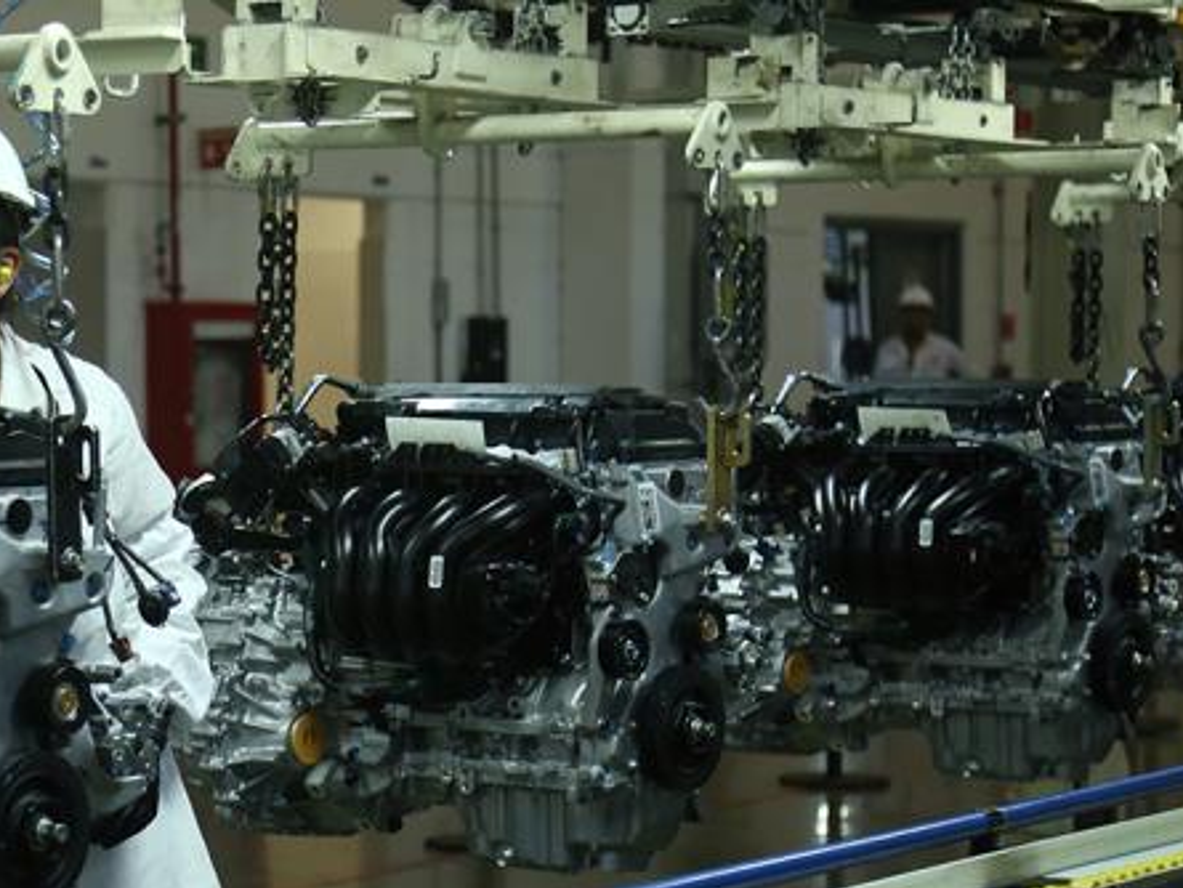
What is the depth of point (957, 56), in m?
7.531
